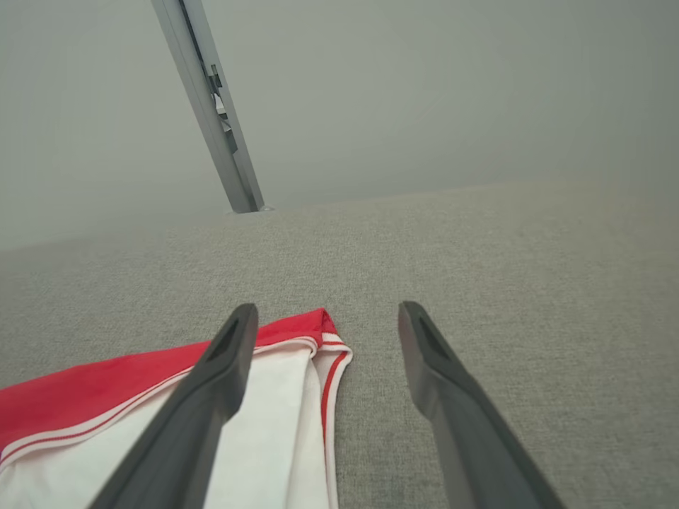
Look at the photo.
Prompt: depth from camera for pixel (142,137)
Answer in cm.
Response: 64.5 cm

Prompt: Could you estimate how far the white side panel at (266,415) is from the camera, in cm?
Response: 16.2 cm

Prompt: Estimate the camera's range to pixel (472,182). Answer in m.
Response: 0.644 m

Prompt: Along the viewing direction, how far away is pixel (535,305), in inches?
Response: 8.6 in

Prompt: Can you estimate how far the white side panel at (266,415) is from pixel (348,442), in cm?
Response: 4.1 cm

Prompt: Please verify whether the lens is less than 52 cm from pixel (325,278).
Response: yes

